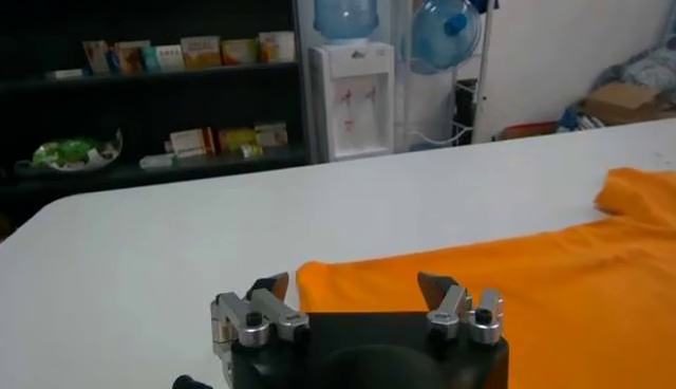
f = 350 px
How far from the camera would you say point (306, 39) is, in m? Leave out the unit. 1.53
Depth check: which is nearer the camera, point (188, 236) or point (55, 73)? point (188, 236)
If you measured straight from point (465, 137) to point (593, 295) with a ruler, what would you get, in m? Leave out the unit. 1.64
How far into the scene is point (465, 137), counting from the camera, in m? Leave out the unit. 1.80
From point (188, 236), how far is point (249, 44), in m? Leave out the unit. 1.32
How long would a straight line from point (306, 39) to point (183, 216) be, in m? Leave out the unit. 1.33
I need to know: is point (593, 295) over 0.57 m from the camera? No.
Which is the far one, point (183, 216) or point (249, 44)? point (249, 44)
